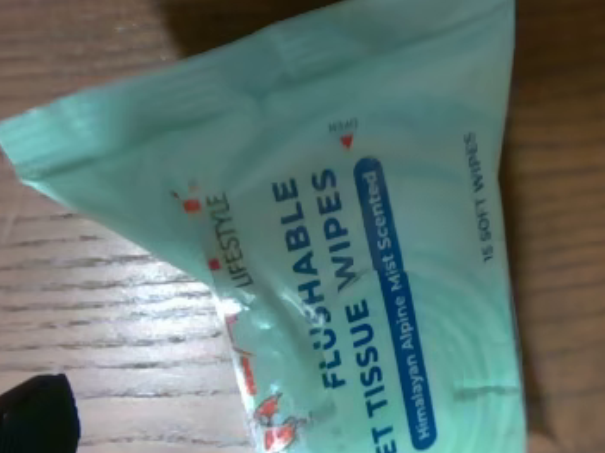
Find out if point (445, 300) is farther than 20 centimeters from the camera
No
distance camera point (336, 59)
9.2 centimeters
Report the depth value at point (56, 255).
13.7 centimeters
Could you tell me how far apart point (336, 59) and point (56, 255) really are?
8.4 centimeters
